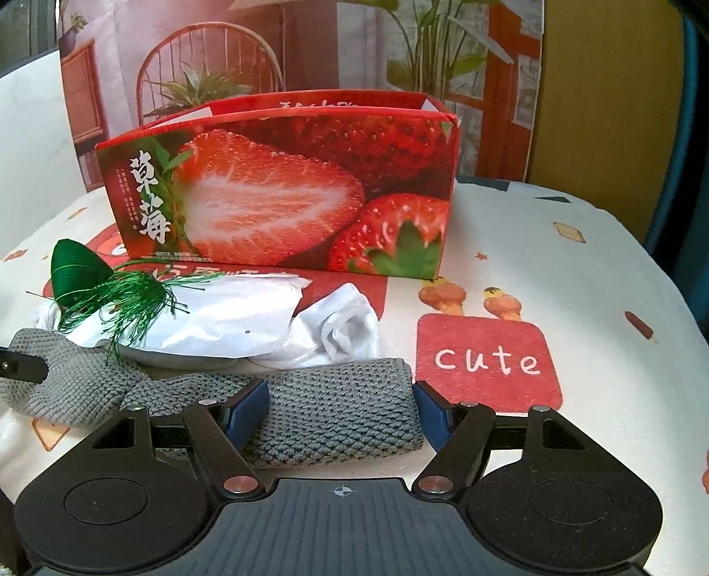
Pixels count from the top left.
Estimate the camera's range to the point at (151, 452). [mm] 61 millimetres
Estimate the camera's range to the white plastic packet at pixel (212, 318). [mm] 183 millimetres
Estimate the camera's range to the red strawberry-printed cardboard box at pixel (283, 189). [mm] 219 millimetres
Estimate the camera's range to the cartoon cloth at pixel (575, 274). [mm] 256 millimetres
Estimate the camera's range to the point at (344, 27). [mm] 445 millimetres
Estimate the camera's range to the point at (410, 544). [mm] 42 millimetres
